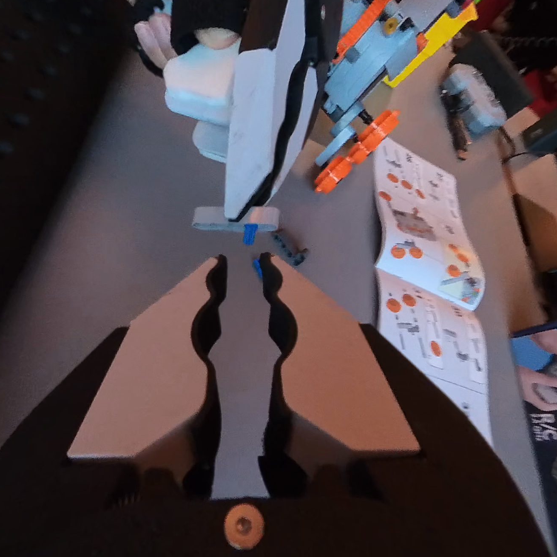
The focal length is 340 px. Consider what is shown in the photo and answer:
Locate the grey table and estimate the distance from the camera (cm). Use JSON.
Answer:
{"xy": [151, 188], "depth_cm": 23.0}

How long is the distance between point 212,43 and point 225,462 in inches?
8.23

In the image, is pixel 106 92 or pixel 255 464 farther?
pixel 106 92

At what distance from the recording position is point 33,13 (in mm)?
212

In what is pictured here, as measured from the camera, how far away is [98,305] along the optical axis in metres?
0.184

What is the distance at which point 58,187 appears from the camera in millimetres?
188

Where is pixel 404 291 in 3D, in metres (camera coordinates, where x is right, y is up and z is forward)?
(0.109, -0.013, 0.312)

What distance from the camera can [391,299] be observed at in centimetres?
29.8

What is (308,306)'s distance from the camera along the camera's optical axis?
104 millimetres

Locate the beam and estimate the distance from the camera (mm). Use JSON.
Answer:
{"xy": [211, 224], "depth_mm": 148}

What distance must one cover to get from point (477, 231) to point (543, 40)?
235.5 cm

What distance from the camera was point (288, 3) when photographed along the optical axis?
13.8 centimetres

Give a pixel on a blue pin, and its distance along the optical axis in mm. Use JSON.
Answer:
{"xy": [249, 233], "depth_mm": 145}

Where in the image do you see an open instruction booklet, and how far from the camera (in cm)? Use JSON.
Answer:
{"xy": [424, 233], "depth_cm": 35.1}

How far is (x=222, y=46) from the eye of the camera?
0.151 m

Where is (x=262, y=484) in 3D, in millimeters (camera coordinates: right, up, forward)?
(-10, -119, 192)

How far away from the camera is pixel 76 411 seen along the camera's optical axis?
6.7cm

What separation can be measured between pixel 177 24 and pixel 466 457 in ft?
0.595

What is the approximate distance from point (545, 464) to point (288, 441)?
0.351 metres

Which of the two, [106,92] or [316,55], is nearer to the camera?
[316,55]
